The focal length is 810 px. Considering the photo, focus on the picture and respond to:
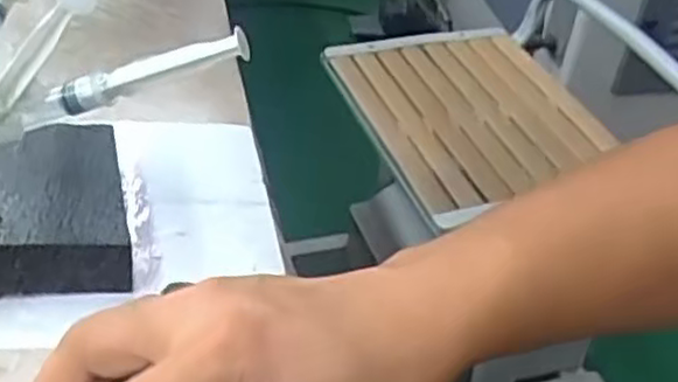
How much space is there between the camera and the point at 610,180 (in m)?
0.366

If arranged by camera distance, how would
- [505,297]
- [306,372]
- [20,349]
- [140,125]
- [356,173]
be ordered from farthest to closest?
[356,173], [140,125], [20,349], [505,297], [306,372]

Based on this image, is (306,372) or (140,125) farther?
(140,125)

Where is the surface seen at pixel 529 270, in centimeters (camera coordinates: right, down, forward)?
(7.3, 3.1, 31.8)

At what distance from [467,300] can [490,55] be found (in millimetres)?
838

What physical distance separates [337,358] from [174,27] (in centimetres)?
38.5

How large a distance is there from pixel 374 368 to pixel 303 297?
0.035m

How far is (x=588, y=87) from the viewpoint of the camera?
1.479 metres

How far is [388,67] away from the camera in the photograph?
42.65 inches

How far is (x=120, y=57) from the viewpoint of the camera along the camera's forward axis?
543 millimetres

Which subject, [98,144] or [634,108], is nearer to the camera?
[98,144]

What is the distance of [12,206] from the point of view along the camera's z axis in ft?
1.229

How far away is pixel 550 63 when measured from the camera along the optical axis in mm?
1476

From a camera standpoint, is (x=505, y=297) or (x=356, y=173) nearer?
(x=505, y=297)

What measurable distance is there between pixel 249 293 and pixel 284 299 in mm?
13

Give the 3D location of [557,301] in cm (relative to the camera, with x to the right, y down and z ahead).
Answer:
(8.7, 4.5, 33.4)

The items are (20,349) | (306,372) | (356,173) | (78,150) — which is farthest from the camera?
(356,173)

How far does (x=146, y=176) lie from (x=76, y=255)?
0.322 feet

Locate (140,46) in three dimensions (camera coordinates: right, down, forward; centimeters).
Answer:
(-14.1, -10.2, 56.9)

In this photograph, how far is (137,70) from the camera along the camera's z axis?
384 millimetres

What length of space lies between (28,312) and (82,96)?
10.5 cm

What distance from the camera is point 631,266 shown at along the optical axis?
0.352 m

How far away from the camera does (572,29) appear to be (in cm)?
144.7
